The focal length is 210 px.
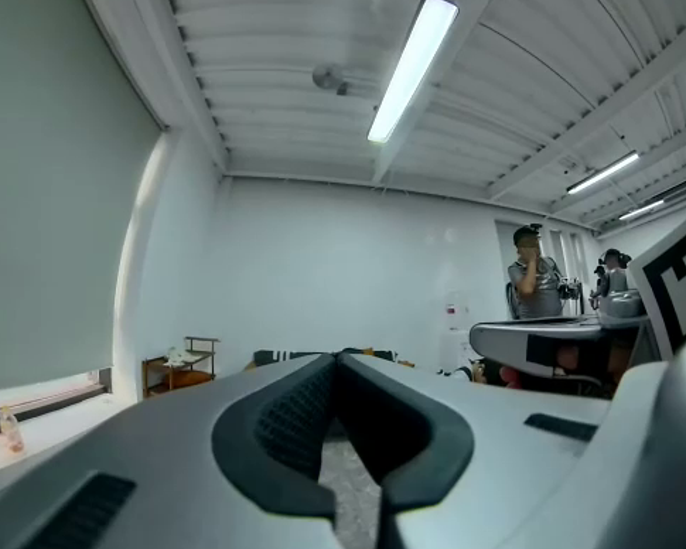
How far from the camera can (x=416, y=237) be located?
314.7cm

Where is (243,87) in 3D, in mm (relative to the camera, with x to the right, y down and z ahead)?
(-977, -1824, 1517)

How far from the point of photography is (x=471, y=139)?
2197mm

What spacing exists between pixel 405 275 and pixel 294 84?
2722 mm

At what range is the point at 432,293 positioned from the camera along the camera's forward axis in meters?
3.068

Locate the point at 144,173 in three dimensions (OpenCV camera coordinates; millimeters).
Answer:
(-1873, -906, 1427)

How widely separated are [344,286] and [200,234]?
2.017m

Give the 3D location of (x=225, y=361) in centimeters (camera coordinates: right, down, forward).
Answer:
(-153.1, 118.0, 255.0)

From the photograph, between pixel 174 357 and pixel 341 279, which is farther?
pixel 341 279

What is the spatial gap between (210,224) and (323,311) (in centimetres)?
197.9

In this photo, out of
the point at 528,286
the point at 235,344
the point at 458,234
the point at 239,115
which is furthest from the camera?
the point at 458,234

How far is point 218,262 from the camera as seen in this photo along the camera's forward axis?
8.707 ft

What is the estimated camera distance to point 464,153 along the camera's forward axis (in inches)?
97.64

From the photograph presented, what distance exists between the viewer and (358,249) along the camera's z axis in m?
2.994

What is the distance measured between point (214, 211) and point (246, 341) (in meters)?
1.862

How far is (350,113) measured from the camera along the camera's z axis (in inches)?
76.98

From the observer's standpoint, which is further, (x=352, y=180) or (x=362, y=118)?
(x=352, y=180)

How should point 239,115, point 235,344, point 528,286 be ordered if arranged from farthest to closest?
point 235,344
point 239,115
point 528,286

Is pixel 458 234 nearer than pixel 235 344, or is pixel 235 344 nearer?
pixel 235 344

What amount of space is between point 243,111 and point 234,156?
2.982 feet

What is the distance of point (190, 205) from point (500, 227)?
4912 mm

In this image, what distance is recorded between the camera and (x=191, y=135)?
1706mm

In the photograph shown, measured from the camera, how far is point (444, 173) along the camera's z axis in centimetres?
297.9
